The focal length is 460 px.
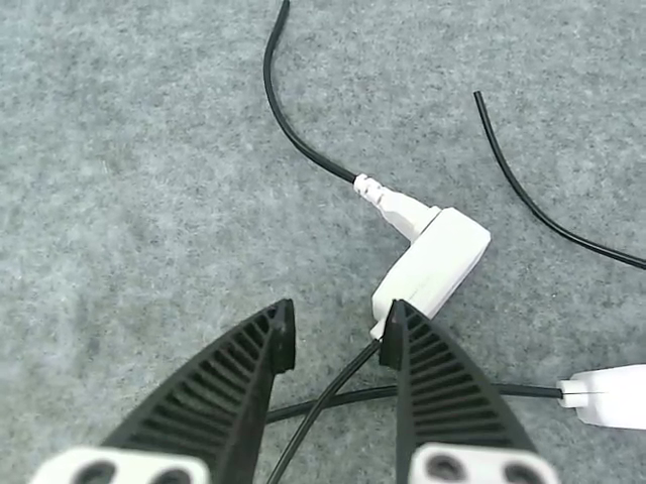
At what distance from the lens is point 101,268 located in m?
0.189

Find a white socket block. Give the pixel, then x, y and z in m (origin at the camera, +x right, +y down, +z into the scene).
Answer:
[434, 264], at (0.041, 0.010, 0.162)

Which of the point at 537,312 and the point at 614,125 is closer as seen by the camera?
the point at 537,312

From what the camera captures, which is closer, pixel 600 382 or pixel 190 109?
pixel 600 382

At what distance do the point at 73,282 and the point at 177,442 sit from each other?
13.4cm

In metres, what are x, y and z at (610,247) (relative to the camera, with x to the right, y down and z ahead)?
(0.126, 0.004, 0.198)

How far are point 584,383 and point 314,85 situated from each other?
16.7 centimetres

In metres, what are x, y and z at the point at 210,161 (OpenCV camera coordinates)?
(-0.048, -0.034, 0.205)

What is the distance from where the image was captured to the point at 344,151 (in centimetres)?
20.8

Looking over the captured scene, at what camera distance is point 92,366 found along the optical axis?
0.177m

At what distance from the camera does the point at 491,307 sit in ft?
0.614

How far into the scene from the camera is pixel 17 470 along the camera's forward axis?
0.544 feet

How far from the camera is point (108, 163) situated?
0.205 metres

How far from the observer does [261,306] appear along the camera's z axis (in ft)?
0.604

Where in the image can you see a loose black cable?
(534, 208)

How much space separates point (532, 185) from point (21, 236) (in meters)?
0.223

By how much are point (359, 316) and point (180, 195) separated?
9.3cm

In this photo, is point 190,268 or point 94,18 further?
point 94,18

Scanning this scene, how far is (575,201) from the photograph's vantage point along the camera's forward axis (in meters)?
0.205
